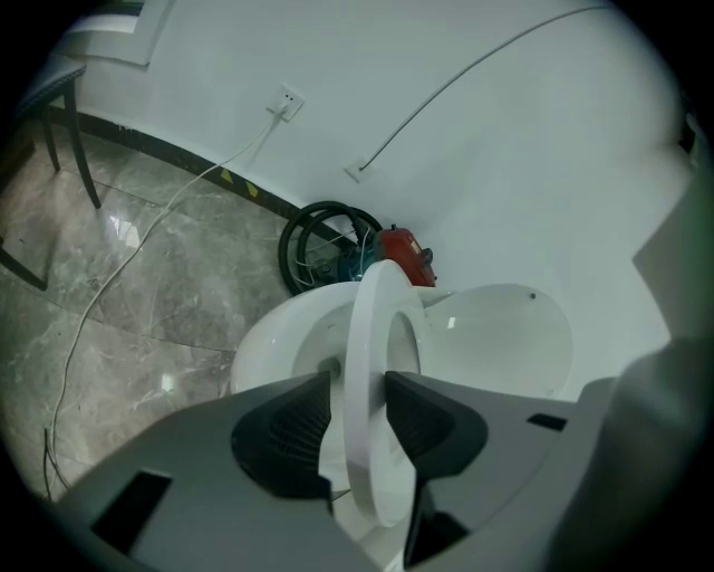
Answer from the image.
Estimate the distance between the camera and the black hose coil located at (325, 241). Looking through the camera, the black hose coil located at (325, 241) is about 89.2cm away.
What's the depth of the spot at (227, 184) in this frame? From the viewpoint of this photo, the spot at (227, 184) is 52.4cm away.
Tell me the distance from the camera to the spot at (461, 307). From the look of it, the spot at (461, 307) is 42.9cm from the camera.
Tell me: the spot at (240, 212) or the spot at (452, 349), which is nearer the camera? The spot at (240, 212) and the spot at (452, 349) differ in depth, and the closer of them is the spot at (452, 349).
What's the depth of the spot at (468, 366) in this frame? The spot at (468, 366) appears at a camera distance of 39.2cm.
